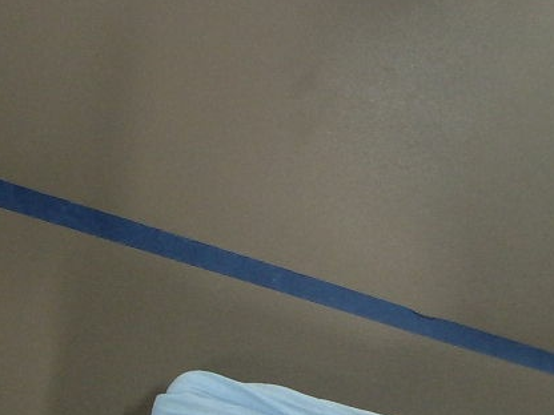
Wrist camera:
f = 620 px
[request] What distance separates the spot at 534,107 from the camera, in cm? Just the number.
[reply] 31.7
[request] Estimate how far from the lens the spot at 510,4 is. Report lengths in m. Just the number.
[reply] 0.322
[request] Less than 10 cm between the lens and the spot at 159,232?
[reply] No.
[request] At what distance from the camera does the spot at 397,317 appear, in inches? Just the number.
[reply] 10.8
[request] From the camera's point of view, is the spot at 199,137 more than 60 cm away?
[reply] No.
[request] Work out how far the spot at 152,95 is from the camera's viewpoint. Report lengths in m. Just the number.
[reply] 0.252
